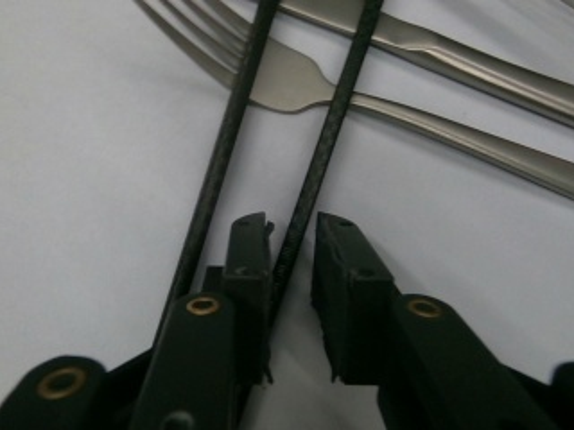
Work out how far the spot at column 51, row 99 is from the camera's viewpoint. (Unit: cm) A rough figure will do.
Approximately 11 cm

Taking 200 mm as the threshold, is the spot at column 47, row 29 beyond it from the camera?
No

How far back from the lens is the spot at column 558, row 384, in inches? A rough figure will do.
Approximately 2 in

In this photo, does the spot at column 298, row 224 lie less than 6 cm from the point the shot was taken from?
No

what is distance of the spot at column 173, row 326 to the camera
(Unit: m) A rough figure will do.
Approximately 0.06 m

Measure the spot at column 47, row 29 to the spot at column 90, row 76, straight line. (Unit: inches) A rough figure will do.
Approximately 1 in

